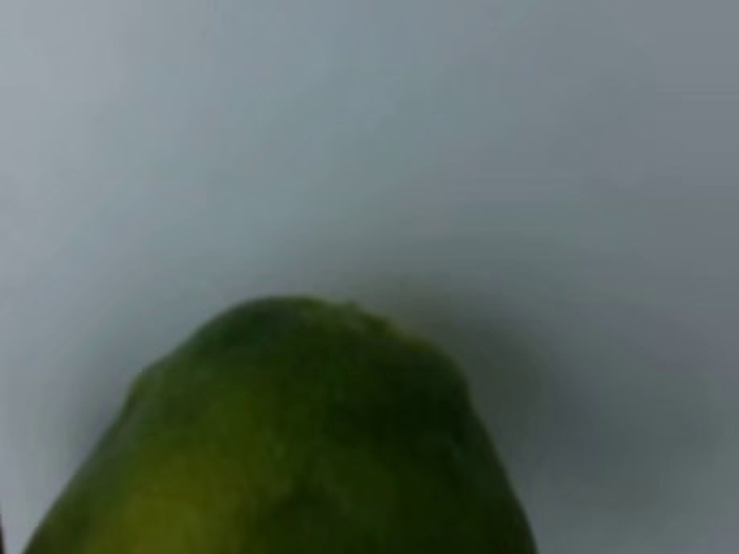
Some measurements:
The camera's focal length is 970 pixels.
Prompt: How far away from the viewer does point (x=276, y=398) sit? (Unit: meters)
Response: 0.101

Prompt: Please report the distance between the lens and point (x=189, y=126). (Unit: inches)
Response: 5.8

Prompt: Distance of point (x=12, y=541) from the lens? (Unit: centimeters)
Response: 15.6

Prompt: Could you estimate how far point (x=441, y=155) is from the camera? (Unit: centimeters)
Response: 14.7

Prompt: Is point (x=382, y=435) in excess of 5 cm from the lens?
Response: Yes

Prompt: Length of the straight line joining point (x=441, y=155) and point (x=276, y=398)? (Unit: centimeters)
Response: 6.0

